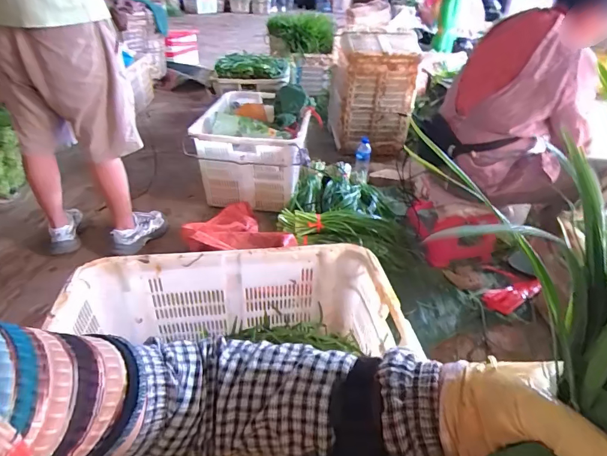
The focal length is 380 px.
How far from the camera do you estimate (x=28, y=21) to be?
0.883 meters

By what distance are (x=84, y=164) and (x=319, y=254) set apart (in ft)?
4.571

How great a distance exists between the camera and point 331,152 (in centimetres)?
222.1

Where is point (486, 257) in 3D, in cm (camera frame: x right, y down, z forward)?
(68.0, 11.0, 141.4)

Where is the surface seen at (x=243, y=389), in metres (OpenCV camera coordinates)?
(-0.048, 0.129, 0.305)

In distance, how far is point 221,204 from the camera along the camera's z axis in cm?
164.4

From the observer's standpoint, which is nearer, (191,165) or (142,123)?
(191,165)

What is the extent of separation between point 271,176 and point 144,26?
1.710 metres

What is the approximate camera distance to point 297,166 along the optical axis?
1509mm

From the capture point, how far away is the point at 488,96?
1.216m

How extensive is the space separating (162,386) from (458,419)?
0.210 m

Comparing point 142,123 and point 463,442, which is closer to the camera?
point 463,442

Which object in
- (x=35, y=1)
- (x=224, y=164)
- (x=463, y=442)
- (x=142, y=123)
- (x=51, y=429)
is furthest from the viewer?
(x=142, y=123)

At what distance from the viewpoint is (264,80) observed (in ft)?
6.879

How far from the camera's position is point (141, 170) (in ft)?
6.531

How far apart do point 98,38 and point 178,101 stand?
1647 millimetres

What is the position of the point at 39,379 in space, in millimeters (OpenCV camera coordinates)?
(-149, 86, 216)

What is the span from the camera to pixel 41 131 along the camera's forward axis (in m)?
1.139

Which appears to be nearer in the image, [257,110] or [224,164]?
[224,164]

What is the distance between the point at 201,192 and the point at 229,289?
937 millimetres

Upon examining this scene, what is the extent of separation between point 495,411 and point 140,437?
0.239 m

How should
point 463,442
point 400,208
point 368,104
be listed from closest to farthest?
point 463,442 → point 400,208 → point 368,104

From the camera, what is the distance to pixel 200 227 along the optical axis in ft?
4.618
